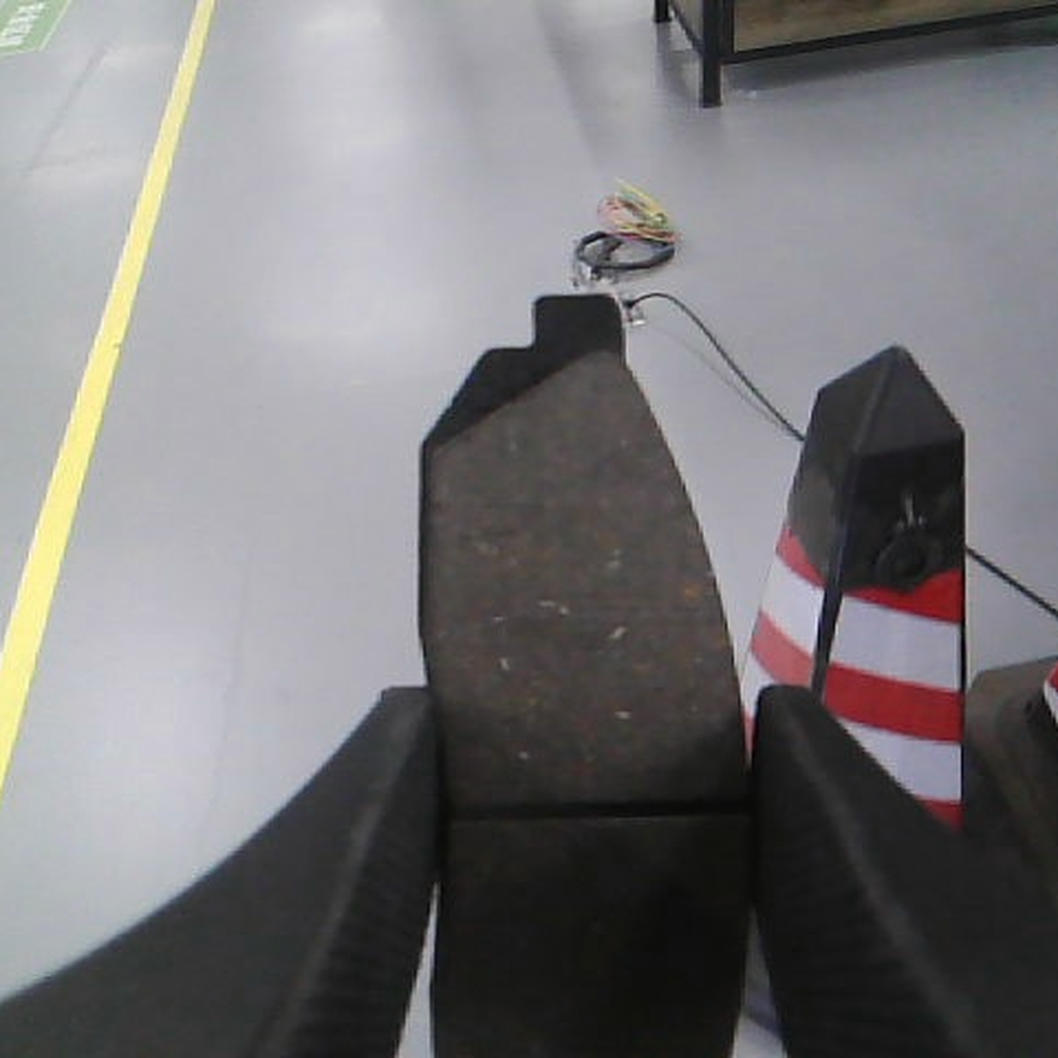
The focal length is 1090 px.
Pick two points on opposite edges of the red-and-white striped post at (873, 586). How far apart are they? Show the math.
Actual span: about 17.4 cm
Edge pixels: (765, 586), (962, 586)
Span in pixels = 962 - 765 = 197 px
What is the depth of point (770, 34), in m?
2.636
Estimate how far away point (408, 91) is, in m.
2.928
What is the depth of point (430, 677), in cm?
12.3
